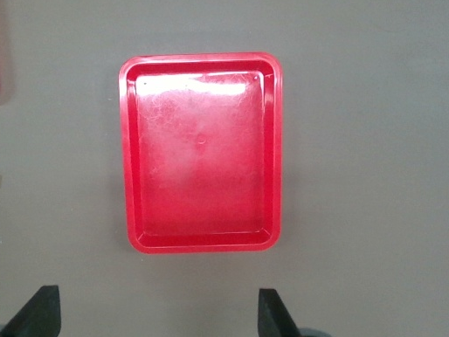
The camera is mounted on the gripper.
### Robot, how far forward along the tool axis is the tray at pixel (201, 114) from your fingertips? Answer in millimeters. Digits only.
431

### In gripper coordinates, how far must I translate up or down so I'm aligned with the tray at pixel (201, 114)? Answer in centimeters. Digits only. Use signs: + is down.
-10.9

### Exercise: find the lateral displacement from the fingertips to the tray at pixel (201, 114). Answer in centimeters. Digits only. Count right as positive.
4.3

